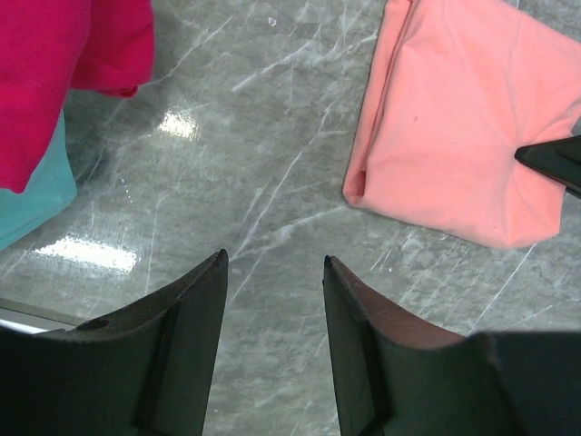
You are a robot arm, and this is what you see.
From where the picture was taken, the point at (490, 285) is about 40.9 cm away.
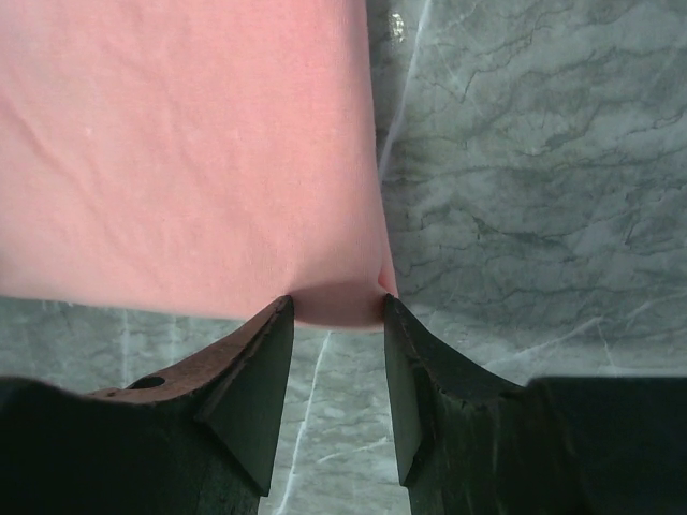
From where the picture was taken, the point at (590, 362) is about 14.6 cm away.
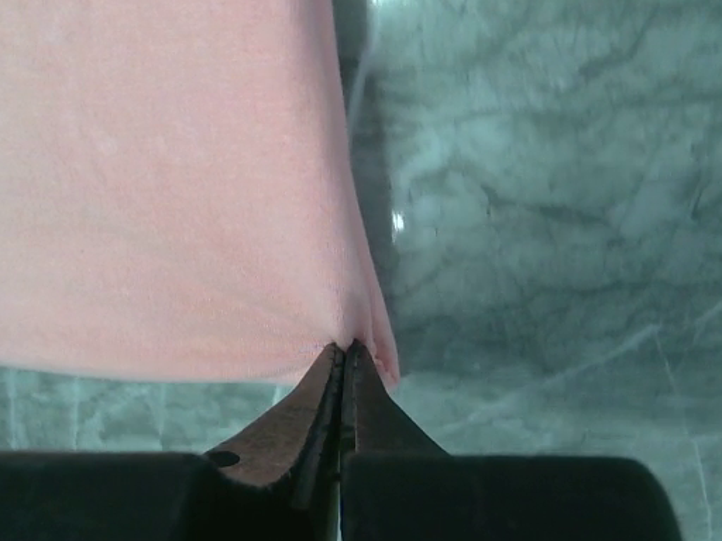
From where the picture was taken, the point at (353, 414) is about 9.5 cm away.
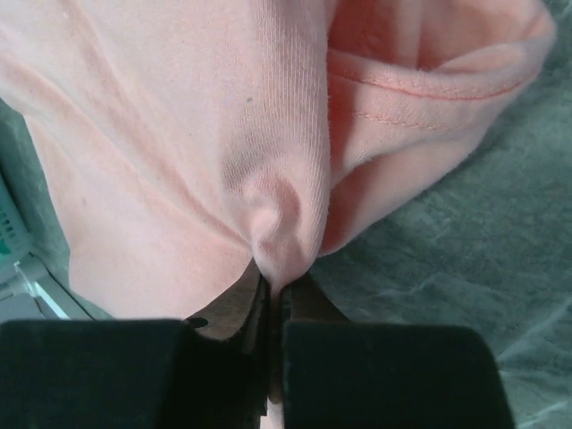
From where the picture was taken, the point at (374, 184) is about 10.1 cm away.
